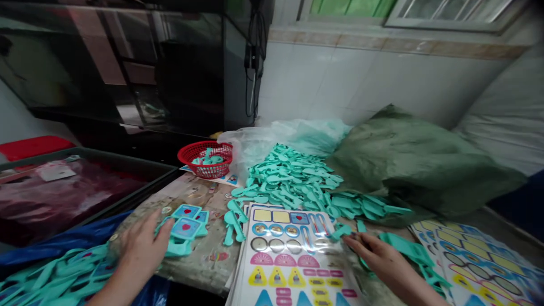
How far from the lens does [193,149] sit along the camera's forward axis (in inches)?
19.37

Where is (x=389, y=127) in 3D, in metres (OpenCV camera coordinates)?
(0.597, -0.169, 0.776)

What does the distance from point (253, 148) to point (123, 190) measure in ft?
2.496

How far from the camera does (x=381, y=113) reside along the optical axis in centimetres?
94.6

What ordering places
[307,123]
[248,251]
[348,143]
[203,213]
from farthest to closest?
[348,143]
[307,123]
[203,213]
[248,251]

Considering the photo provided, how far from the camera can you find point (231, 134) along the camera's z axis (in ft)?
1.558

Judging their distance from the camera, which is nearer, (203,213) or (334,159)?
(203,213)

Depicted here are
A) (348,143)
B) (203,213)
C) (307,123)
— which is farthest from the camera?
(348,143)

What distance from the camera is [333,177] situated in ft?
1.764

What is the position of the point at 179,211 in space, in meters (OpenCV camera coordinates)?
(-0.234, 0.196, 0.327)

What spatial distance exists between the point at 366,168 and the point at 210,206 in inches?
20.07

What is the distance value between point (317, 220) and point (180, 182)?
0.457 m

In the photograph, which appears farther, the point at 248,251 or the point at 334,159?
the point at 334,159

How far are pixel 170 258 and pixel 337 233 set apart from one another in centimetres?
37.9

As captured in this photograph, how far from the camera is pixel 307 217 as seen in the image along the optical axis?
1.243ft

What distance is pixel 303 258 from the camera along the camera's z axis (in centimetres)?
27.6

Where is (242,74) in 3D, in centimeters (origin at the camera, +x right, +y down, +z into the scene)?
(-15.5, -54.4, 76.0)

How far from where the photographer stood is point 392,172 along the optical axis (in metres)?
0.415

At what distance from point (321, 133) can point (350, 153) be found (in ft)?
0.557

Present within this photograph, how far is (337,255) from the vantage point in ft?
0.971

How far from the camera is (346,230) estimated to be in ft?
1.192

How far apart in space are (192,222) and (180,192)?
0.523 ft
